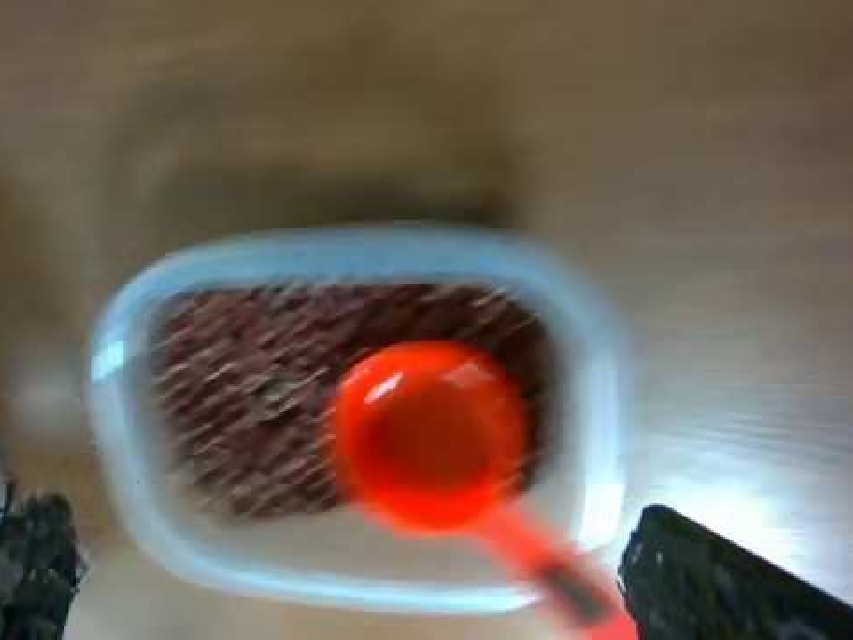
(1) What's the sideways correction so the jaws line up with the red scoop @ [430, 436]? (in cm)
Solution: Right: 2.4 centimetres
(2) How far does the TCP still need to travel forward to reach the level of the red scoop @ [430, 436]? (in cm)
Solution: 8.9 centimetres
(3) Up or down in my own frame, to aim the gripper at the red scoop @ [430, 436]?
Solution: Down
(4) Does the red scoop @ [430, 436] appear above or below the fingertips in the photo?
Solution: Above
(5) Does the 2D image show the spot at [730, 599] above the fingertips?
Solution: No
